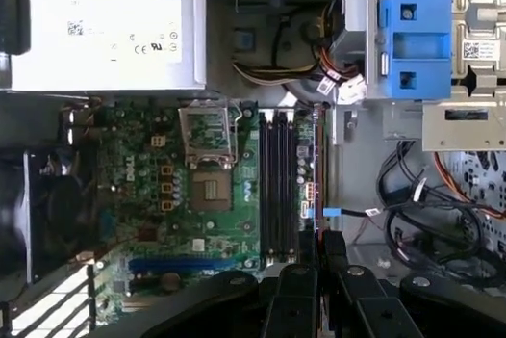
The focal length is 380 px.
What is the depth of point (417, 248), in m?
0.385
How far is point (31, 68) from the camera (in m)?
0.248
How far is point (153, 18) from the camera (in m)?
0.248
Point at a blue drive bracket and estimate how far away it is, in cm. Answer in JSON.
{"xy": [416, 9], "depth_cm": 23.9}
